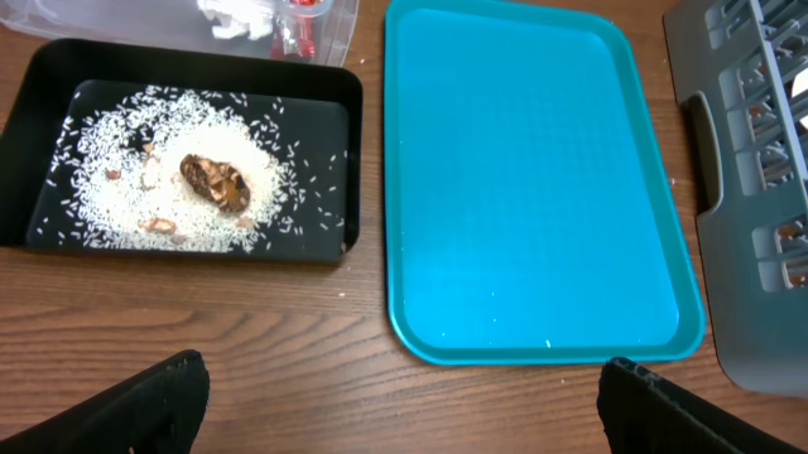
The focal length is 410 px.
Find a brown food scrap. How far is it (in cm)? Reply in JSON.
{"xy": [215, 178], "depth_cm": 33.4}
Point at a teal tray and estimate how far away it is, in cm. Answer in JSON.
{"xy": [539, 270], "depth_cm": 38.8}
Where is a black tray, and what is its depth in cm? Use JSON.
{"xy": [73, 62], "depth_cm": 35.2}
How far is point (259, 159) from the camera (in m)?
0.372
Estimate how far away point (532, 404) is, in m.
0.345
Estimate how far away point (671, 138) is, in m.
0.483
